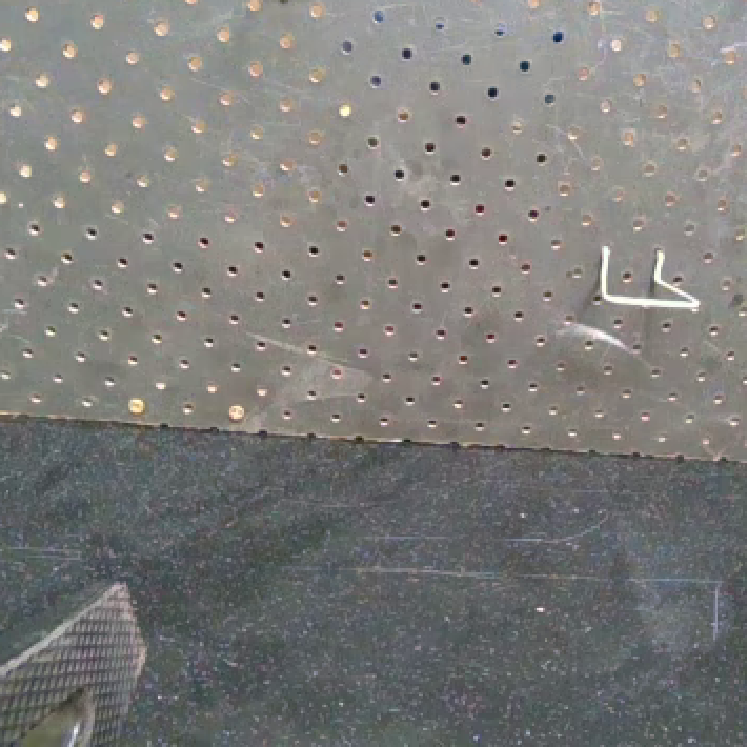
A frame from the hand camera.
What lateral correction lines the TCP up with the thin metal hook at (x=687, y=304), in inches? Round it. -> 4 in right
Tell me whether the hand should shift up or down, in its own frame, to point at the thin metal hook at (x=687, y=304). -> down
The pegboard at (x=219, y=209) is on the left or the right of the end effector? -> left
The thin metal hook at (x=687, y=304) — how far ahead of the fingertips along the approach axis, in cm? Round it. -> about 25 cm
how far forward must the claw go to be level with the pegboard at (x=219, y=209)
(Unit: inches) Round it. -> about 10 in
